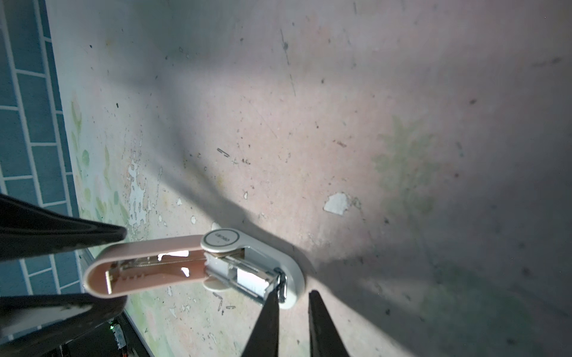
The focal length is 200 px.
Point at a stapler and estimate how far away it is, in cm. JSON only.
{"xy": [225, 259], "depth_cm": 10.9}
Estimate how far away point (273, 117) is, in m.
0.105
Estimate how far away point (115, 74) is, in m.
0.213
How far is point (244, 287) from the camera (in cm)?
10.5
